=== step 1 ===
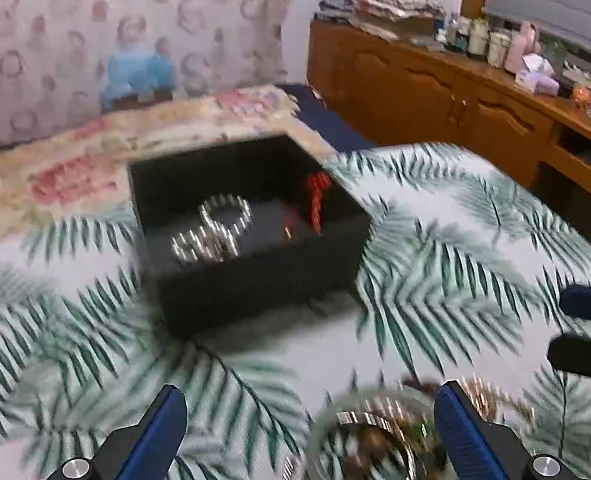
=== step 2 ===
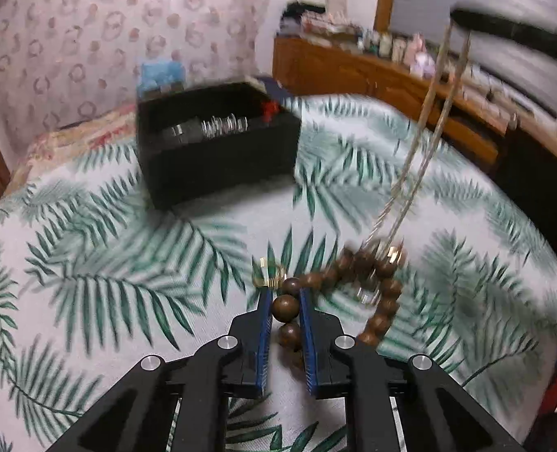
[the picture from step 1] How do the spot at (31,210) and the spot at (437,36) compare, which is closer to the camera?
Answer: Closer: the spot at (31,210)
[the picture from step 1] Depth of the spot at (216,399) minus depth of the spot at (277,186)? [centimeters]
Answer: My estimate is -13.9 centimeters.
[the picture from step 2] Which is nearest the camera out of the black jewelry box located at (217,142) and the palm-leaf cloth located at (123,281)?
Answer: The palm-leaf cloth is in front.
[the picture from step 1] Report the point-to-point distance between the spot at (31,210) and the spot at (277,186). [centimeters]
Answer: Around 81.5 centimeters.
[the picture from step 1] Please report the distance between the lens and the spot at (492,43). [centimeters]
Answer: It's 138.9 centimeters away.
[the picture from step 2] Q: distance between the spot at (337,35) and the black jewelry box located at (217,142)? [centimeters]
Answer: 173.6 centimeters
